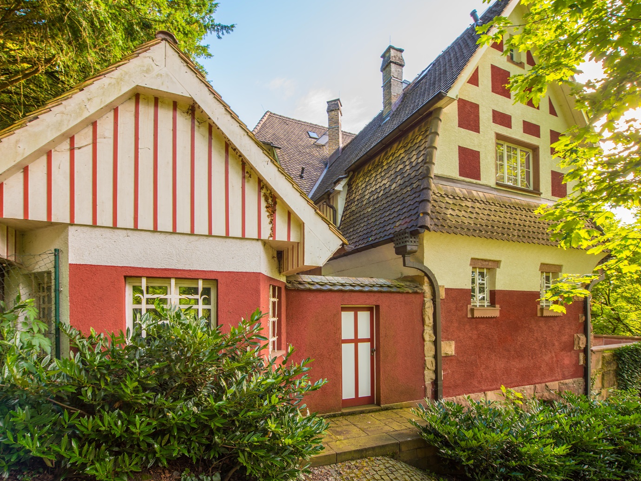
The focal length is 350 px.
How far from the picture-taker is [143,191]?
402cm

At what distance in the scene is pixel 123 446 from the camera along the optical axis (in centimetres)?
286

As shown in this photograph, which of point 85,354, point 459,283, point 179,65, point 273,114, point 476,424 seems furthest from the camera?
point 273,114

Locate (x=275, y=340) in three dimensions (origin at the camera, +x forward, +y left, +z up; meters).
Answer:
(5.48, 0.70, -1.55)

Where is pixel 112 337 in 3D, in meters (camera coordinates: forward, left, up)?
(3.00, 1.80, -0.84)

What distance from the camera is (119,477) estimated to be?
105 inches

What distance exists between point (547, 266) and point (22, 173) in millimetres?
9992

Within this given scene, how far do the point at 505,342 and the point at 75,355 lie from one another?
7.79 metres

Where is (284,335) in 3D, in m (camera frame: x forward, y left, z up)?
(5.61, 0.58, -1.51)

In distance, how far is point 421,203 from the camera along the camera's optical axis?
6617 millimetres

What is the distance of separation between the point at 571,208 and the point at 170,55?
5994mm

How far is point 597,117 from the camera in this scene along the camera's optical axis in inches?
188

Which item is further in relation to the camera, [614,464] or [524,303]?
[524,303]

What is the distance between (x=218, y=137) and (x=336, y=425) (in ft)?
15.2

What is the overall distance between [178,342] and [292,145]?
41.0 ft

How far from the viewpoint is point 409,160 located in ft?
24.8

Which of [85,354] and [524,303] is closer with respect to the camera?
[85,354]

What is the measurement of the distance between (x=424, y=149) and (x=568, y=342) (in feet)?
19.8

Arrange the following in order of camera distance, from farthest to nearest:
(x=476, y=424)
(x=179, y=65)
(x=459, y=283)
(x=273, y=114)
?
1. (x=273, y=114)
2. (x=459, y=283)
3. (x=476, y=424)
4. (x=179, y=65)

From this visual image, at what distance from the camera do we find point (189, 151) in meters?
4.27

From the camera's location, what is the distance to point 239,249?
14.8 ft

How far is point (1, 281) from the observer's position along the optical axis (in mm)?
4685
